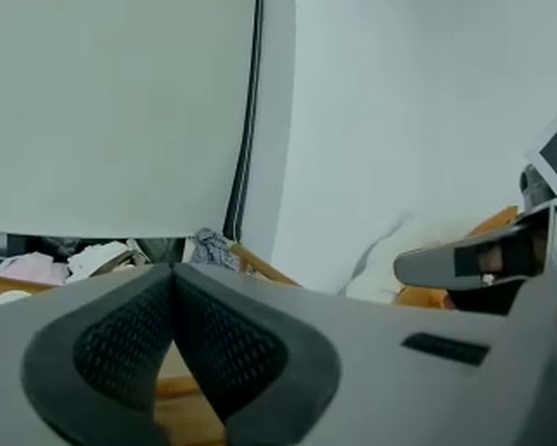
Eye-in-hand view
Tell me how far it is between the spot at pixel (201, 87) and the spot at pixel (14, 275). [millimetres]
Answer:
1003 mm.
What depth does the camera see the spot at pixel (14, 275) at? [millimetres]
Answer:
608 mm.
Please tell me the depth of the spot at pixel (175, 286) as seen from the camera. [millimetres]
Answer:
104 mm.
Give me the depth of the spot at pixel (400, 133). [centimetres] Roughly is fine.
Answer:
132 cm.
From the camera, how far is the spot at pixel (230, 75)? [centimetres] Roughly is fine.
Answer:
95 cm.
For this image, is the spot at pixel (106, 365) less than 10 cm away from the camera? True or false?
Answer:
True.
